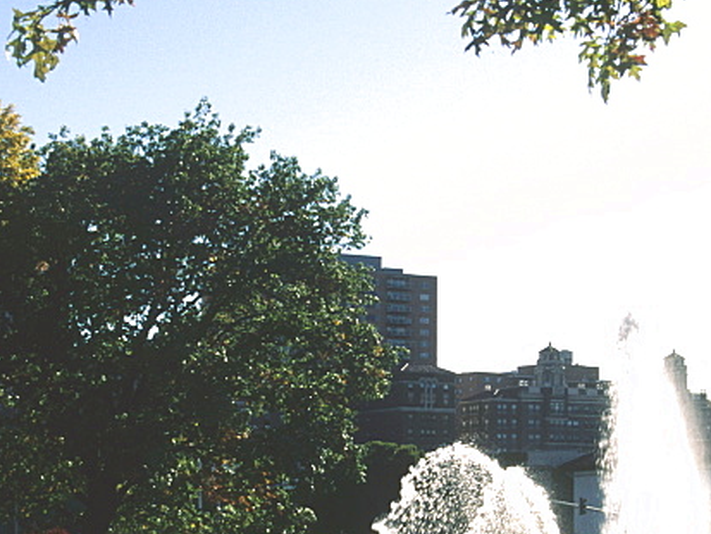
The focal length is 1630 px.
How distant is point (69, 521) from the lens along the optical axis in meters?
43.2

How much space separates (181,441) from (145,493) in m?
1.87

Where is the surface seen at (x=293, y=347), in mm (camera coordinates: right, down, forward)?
(-1507, 1971, 40281)

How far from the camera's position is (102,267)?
39.1 metres

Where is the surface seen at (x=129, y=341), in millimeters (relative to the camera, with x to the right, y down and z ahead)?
(-5292, 1779, 39057)

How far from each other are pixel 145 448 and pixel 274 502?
443 centimetres

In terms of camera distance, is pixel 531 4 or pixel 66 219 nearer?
pixel 531 4

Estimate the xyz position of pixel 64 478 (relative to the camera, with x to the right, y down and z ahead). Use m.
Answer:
(-6.98, 5.09, 39.90)

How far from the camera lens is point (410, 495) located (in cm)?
4282

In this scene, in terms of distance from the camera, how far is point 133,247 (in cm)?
3859

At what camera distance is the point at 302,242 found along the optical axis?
3941 cm

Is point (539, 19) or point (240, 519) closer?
point (539, 19)

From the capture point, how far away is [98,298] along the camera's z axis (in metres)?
38.3

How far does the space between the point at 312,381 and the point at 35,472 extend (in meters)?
6.90

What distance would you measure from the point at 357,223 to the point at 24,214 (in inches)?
317

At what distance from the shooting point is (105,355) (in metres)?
37.9

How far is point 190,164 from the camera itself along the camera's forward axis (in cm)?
3921

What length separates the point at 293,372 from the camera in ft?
129

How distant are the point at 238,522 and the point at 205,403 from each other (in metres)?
5.06

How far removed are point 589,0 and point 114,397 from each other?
101 ft

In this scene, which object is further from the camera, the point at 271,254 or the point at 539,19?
the point at 271,254
